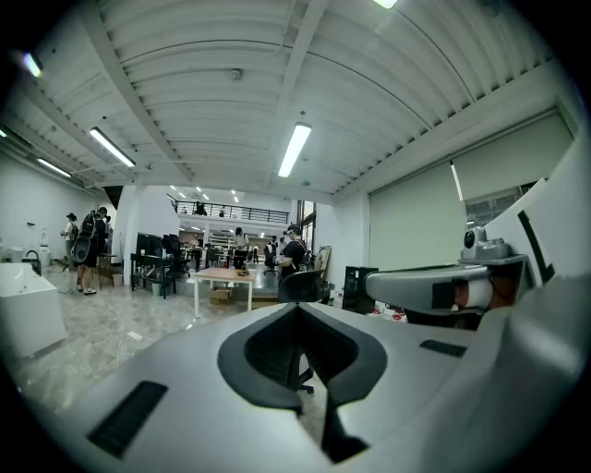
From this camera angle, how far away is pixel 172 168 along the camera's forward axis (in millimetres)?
2447

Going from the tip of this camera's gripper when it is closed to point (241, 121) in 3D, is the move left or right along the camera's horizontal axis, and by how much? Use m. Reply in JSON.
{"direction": "left", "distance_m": 0.766}

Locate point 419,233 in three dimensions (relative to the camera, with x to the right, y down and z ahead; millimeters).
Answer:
(2059, -30, 1876)

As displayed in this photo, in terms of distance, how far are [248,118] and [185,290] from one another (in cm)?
389.5

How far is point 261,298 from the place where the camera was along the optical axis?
304.1 centimetres

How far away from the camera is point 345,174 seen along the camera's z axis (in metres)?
2.869

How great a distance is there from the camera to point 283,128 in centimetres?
172.0

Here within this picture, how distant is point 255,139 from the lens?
77.21 inches

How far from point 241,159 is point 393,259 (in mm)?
3537

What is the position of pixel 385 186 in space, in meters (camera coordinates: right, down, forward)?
(1.908, -1.043, 2.587)

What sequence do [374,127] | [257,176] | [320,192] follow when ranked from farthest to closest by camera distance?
1. [320,192]
2. [257,176]
3. [374,127]

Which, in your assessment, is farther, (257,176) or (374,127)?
(257,176)

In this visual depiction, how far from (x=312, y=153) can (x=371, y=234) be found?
210.5 centimetres

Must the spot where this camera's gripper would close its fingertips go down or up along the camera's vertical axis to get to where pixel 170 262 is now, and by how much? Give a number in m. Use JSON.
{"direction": "down", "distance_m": 0.613}

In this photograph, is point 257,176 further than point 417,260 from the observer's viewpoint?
Yes

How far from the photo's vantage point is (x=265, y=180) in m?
3.097

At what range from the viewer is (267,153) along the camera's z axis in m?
2.320

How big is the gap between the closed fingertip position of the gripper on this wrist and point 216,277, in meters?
2.526

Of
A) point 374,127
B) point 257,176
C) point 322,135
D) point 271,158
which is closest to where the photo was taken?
point 374,127

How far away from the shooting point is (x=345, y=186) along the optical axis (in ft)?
11.144

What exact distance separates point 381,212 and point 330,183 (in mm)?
1440

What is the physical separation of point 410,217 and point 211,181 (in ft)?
14.475

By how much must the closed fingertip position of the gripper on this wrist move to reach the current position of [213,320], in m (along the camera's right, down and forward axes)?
(-1.446, 1.442, 1.914)

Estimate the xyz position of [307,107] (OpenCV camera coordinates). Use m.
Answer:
(0.150, -1.571, 1.362)

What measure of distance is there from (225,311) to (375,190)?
162.93 inches

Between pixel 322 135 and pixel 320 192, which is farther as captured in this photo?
pixel 320 192

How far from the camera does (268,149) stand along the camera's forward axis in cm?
219.6
